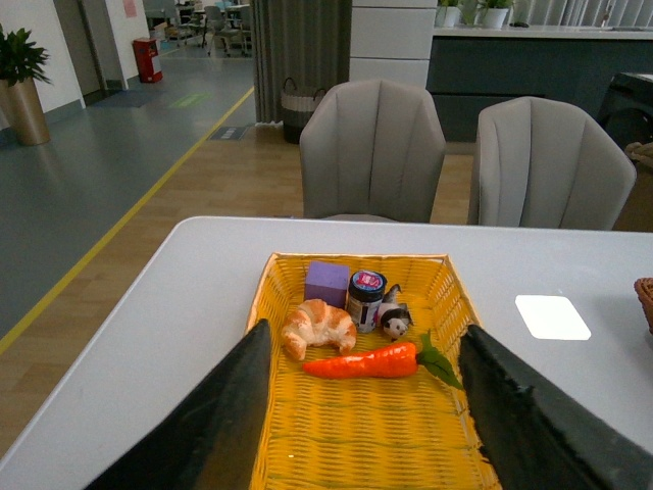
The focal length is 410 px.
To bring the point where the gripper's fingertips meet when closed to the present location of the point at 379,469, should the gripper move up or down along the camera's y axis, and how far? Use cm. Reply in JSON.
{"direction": "down", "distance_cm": 19.5}

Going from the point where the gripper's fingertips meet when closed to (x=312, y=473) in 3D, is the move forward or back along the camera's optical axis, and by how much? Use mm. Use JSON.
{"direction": "forward", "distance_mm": 293}

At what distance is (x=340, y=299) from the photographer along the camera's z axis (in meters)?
0.557

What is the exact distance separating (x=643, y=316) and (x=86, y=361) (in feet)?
2.661

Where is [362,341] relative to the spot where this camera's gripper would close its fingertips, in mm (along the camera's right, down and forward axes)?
(40, 103, 449)

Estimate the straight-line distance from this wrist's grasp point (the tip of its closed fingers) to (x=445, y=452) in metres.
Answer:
0.382

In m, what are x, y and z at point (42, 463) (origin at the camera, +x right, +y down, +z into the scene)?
(-0.291, 0.220, 0.414)

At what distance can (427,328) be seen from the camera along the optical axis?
574mm

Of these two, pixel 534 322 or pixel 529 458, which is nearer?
pixel 529 458

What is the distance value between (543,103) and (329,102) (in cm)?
57.9

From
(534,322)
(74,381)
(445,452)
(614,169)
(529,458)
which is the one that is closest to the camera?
(529,458)

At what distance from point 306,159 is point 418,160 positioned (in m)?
0.318

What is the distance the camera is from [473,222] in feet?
3.799

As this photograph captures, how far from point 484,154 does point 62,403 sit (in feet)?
3.357

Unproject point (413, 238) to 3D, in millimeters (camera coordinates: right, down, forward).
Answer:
(176, -23, 822)

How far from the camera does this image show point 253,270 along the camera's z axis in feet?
2.331

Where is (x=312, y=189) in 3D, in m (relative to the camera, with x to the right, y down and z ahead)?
(-0.041, -0.184, 1.242)

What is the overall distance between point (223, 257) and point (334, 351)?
0.315 meters

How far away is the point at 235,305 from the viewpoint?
626 mm

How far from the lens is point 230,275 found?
0.698 m

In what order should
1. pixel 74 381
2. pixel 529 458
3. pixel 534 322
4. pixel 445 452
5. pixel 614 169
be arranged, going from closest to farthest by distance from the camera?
pixel 529 458, pixel 445 452, pixel 74 381, pixel 534 322, pixel 614 169

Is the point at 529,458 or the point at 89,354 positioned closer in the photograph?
the point at 529,458

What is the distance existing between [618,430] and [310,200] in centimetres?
96.3

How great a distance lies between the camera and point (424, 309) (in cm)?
60.9

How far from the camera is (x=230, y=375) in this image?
7.8 centimetres

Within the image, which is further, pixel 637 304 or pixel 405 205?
pixel 405 205

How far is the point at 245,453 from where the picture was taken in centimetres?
8.1
